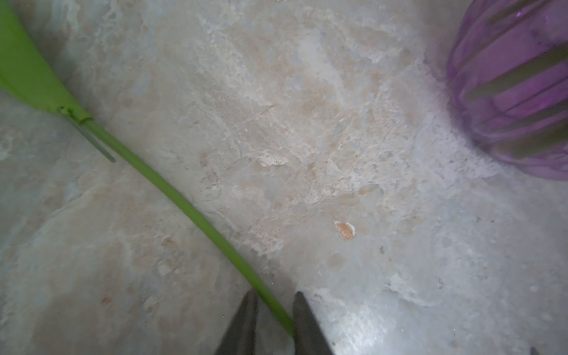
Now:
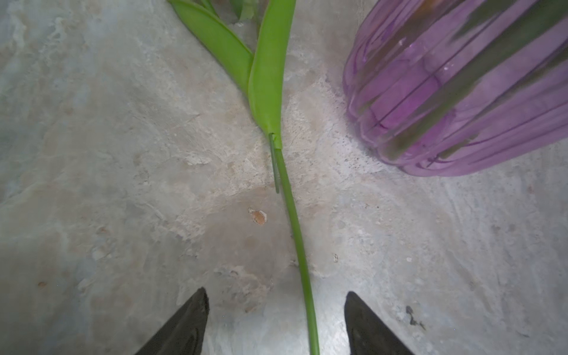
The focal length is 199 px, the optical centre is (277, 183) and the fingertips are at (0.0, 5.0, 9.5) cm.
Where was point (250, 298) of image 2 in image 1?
[337, 328]
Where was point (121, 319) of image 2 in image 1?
[192, 344]
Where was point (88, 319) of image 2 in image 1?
[156, 342]
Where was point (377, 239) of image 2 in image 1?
[491, 261]
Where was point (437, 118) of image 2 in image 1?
out of view
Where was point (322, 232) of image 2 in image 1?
[423, 251]
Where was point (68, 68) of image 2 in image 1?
[126, 53]
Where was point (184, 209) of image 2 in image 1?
[258, 219]
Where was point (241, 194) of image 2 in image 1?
[324, 202]
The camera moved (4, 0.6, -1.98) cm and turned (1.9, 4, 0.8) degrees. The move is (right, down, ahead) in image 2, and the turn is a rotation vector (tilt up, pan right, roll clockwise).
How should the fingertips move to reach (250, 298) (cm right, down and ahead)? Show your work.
Same point in image 1: (337, 328)
Lens distortion: small
Without the rotation = (337, 328) rotated by (-1.9, -4, -0.8) degrees = (325, 335)
Shift in x = 325 - 250 = 75 px
Pixels from centre = 325 - 277 = 48 px
Depth = (focal length · move right - pixels from centre · move ahead) / shift = (199 · 4 - 48 · (-1.98)) / 75 = (796 - (-95.04)) / 75 = 891.04 / 75 = 11.9 cm
Right of the camera ≈ -1.6 cm
Down from the camera ≈ 6.4 cm
Offset = (right, down, depth) - fingertips = (-1.6, 6.4, 11.9) - (0.0, 5.0, 9.5) = (-1.6, 1.4, 2.4) cm
Between the fingers? no
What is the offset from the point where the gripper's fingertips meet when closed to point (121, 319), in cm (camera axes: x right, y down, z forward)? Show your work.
Same point in image 1: (192, 344)
Lens distortion: small
Without the rotation = (192, 344) rotated by (-1.9, -4, -0.8) degrees = (175, 362)
Shift in x = 175 - 121 = 54 px
Pixels from centre = 175 - 277 = -102 px
Depth = (focal length · move right - pixels from centre · move ahead) / shift = (199 · 4 - (-102) · (-1.98)) / 54 = (796 - 201.96) / 54 = 594.04 / 54 = 11.0 cm
Right of the camera ≈ -8.6 cm
Down from the camera ≈ 7.0 cm
Offset = (right, down, depth) - fingertips = (-8.6, 7.0, 11.0) - (0.0, 5.0, 9.5) = (-8.6, 2.0, 1.5) cm
Between the fingers? no
